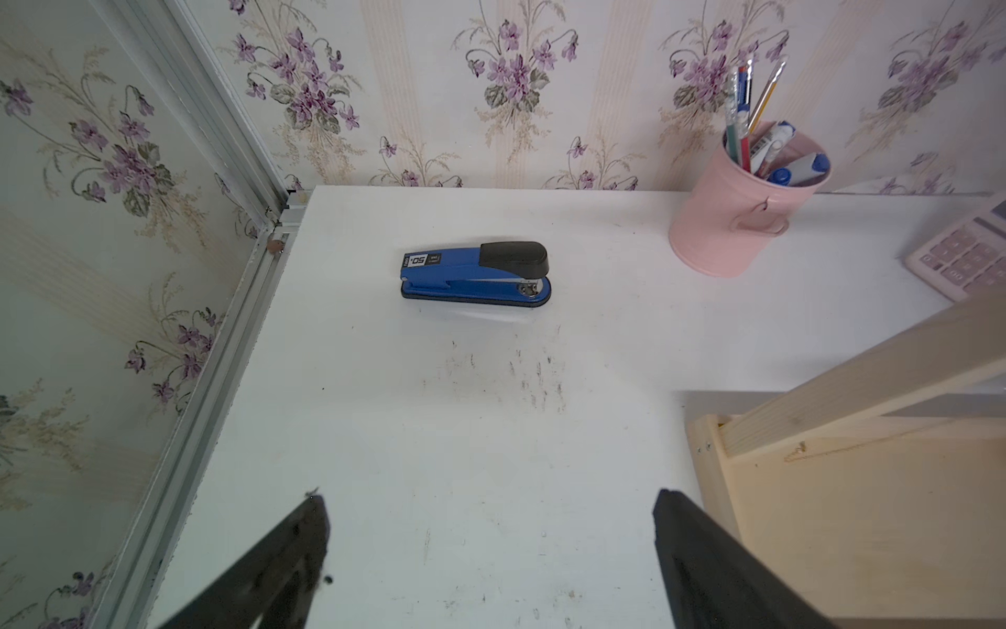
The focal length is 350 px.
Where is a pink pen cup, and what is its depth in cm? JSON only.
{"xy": [739, 210], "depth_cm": 31.9}
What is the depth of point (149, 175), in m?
0.323
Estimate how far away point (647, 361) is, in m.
0.334
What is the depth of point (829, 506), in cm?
27.1
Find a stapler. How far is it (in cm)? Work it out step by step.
Pixel: (498, 271)
Edges: (401, 274), (546, 274)
Apparent size = 546 − 401 = 145 px
Real size ≈ 14.2 cm
Distance = focal length × real size ÷ apparent size = 350 × 14.2 ÷ 145 = 34.3 cm
